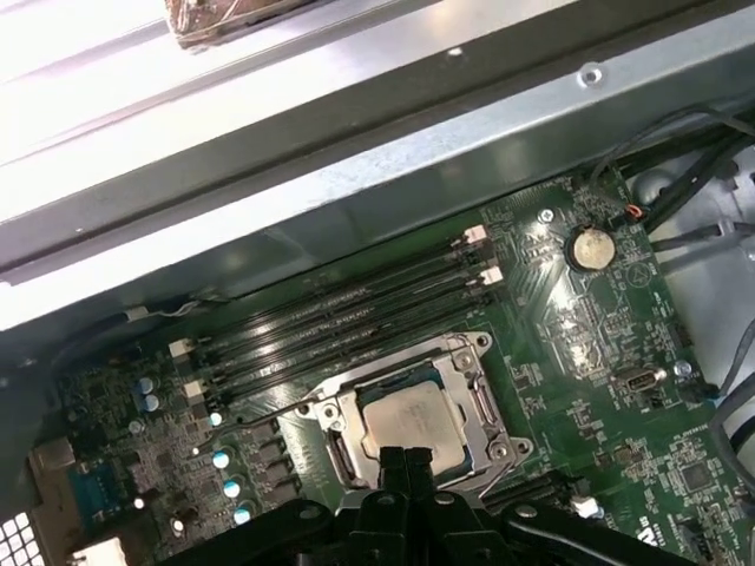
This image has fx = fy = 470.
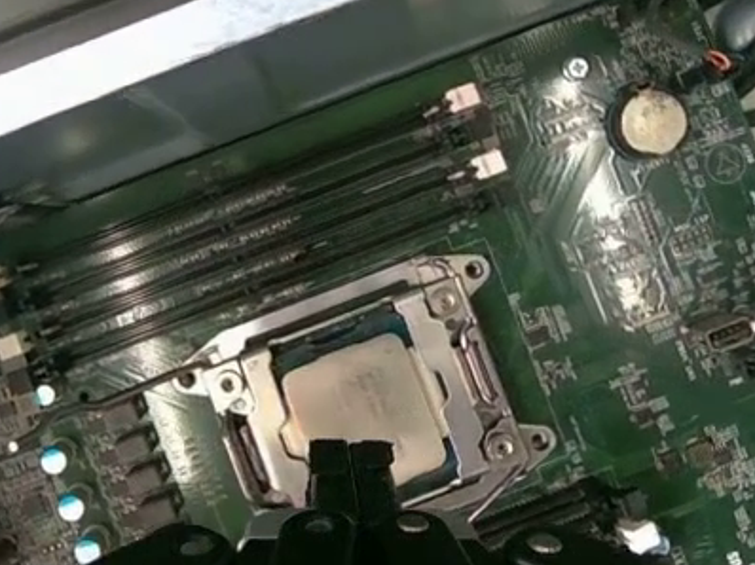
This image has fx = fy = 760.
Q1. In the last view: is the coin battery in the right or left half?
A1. right

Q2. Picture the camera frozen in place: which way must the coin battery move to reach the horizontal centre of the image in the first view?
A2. left

